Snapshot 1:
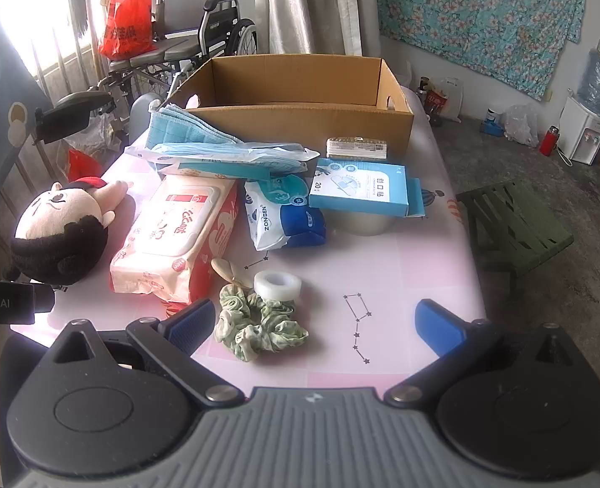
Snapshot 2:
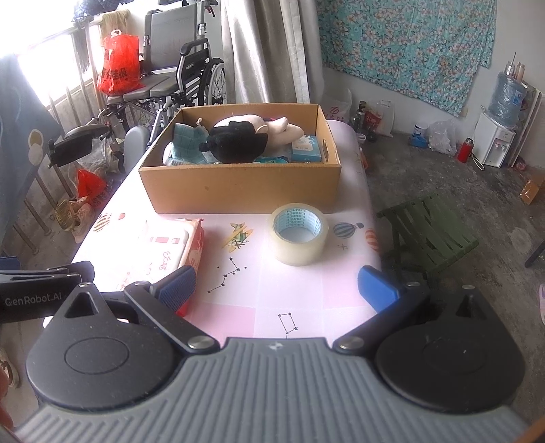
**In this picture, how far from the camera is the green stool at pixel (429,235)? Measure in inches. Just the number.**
27.8

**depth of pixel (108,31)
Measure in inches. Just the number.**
48.2

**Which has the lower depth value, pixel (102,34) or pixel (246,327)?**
pixel (246,327)

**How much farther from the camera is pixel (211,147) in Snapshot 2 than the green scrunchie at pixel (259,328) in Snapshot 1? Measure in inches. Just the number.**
10.2

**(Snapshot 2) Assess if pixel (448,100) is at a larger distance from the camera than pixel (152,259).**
yes

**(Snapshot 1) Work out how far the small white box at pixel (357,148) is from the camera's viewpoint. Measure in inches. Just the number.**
14.8

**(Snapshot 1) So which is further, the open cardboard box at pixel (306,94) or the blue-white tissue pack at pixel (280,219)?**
open cardboard box

